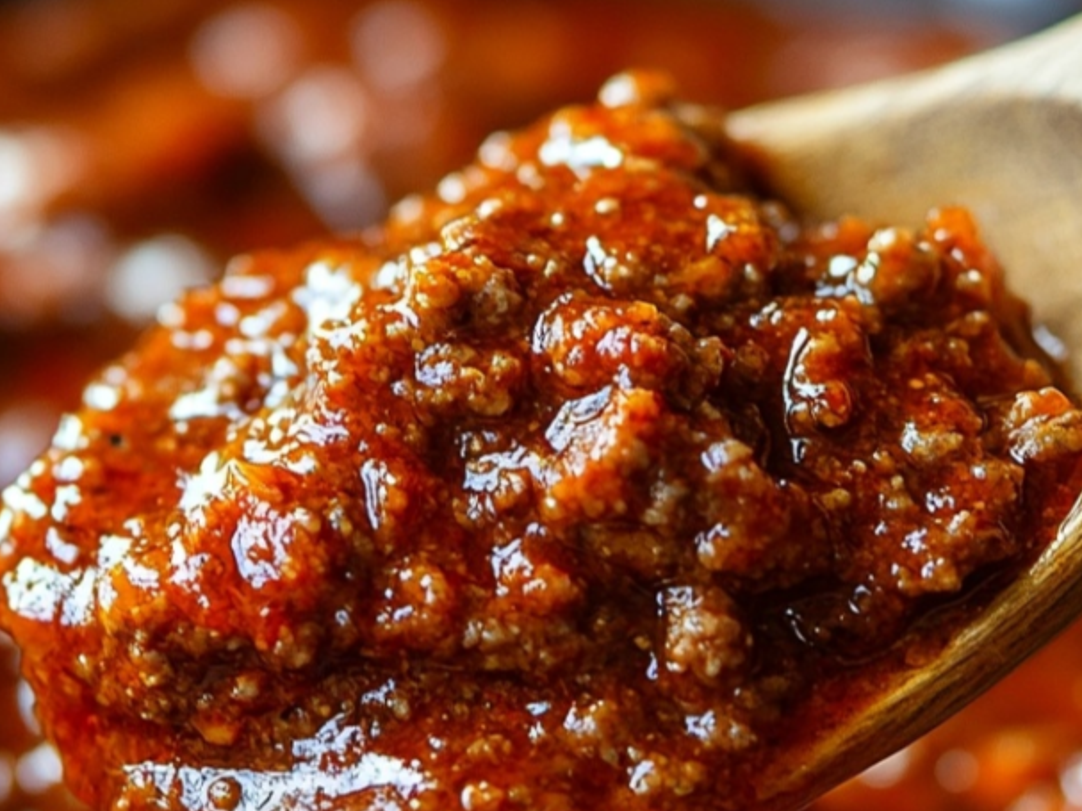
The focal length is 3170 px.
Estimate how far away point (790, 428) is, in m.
0.207
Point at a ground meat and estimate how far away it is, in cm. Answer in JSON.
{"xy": [514, 532], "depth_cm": 20.3}
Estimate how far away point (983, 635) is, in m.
0.208
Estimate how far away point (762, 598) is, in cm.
20.6
